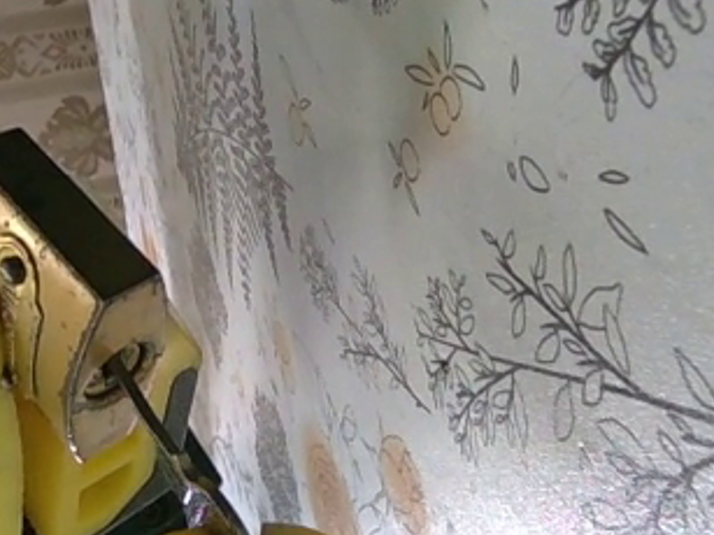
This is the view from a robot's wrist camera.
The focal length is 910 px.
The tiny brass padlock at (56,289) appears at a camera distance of 8.9 cm.
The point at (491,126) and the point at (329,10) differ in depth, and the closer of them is the point at (491,126).
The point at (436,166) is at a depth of 11.1 cm.
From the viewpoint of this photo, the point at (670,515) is 8.1 cm away.
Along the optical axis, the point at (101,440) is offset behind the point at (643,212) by 3.1 cm.
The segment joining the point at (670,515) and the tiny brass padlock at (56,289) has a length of 6.0 cm.
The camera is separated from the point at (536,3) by 8.3 cm.
